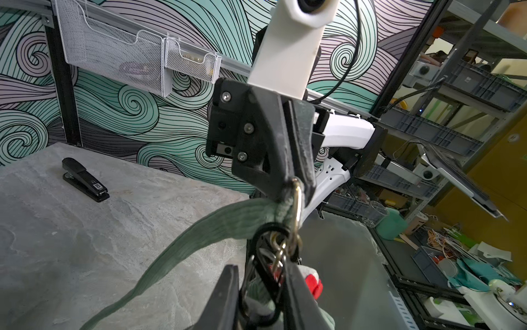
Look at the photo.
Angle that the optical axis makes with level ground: 27°
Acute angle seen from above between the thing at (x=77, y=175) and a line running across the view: 21°
